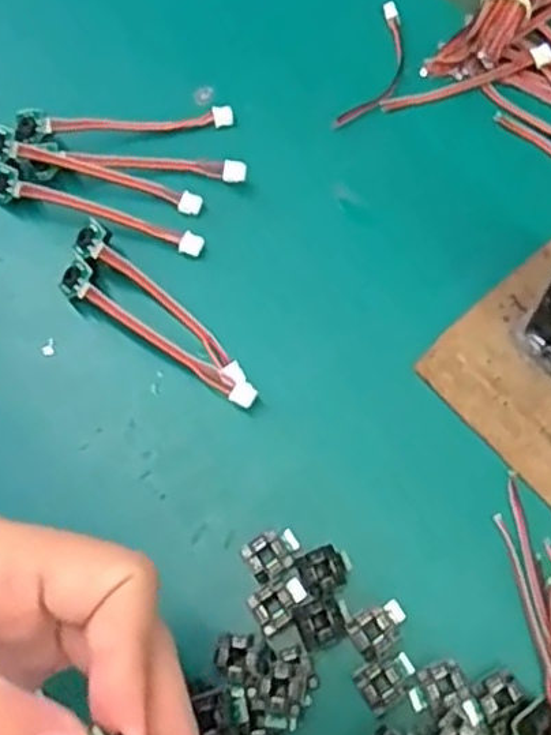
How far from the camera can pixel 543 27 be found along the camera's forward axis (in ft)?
1.146

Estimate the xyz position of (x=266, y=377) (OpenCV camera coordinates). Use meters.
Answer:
(-0.003, 0.003, 0.311)

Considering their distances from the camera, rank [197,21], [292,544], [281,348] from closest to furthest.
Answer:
1. [292,544]
2. [281,348]
3. [197,21]

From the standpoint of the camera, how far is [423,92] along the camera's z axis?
0.347 m

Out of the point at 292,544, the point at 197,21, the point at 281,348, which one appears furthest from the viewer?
the point at 197,21

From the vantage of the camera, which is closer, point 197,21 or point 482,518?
point 482,518

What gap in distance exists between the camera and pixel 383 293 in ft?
1.045

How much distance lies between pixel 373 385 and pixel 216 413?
0.059 m

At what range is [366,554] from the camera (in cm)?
28.6

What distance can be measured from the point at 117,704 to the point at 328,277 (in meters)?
0.181

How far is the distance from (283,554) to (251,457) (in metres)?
0.038

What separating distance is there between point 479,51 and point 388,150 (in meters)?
0.056

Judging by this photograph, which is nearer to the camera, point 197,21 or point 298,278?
point 298,278

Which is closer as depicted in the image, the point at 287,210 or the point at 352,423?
the point at 352,423

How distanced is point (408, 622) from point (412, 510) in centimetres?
3.7

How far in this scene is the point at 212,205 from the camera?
1.094 feet

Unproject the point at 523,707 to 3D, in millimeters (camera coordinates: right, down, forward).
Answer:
(75, 102, 254)

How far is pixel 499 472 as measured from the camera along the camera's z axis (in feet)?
0.950

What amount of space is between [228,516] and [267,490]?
16 millimetres

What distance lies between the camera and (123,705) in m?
0.190

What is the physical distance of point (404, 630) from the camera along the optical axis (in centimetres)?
27.4

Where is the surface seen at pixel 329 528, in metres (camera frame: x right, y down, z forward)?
(0.019, 0.055, 0.290)

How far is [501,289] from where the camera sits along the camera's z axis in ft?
1.022
